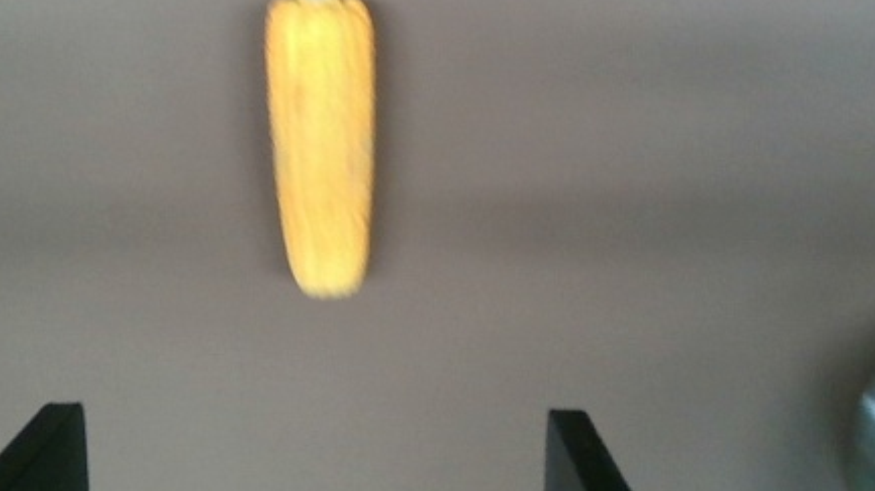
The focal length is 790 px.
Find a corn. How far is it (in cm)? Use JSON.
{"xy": [318, 27], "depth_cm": 36.0}
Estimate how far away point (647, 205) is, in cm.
42.6
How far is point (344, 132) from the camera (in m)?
0.375
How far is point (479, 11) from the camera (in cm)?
39.9
